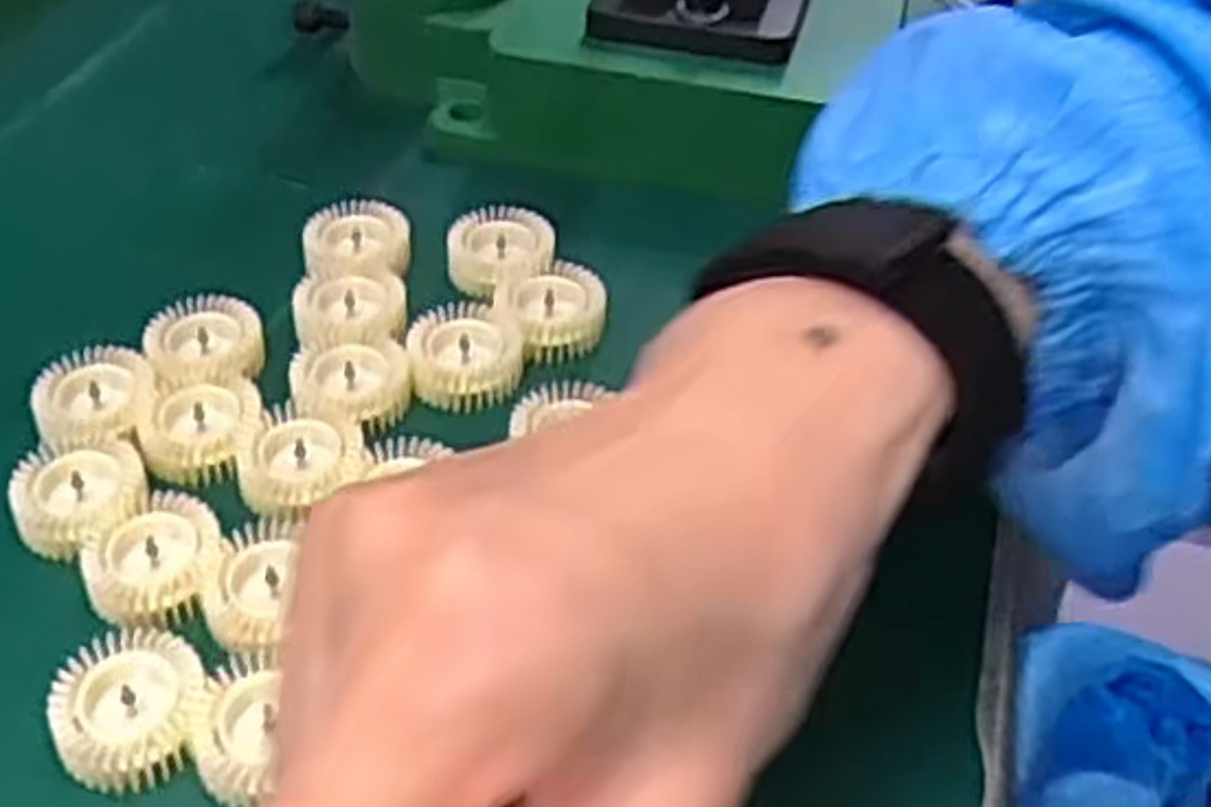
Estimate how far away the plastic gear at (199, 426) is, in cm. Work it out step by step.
Opposite edges: (137, 426), (259, 426)
True size ≈ 3.1 cm
Size in pixels = 259 - 137 = 122 px
Focal length ≈ 1380 px
Depth = focal length · true size / size in pixels = 1380 · 3.1 / 122 = 35.1 cm
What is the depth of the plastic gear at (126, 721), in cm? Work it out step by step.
Opposite edges: (124, 628), (124, 794)
True size ≈ 3.5 cm
Size in pixels = 794 - 628 = 166 px
Depth = focal length · true size / size in pixels = 1380 · 3.5 / 166 = 29.1 cm
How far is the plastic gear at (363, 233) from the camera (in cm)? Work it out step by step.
Opposite edges: (301, 237), (411, 237)
True size ≈ 3.3 cm
Size in pixels = 411 - 301 = 110 px
Depth = focal length · true size / size in pixels = 1380 · 3.3 / 110 = 41.4 cm
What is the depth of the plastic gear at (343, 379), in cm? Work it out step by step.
Opposite edges: (288, 384), (412, 384)
True size ≈ 3.3 cm
Size in pixels = 412 - 288 = 124 px
Depth = focal length · true size / size in pixels = 1380 · 3.3 / 124 = 36.7 cm
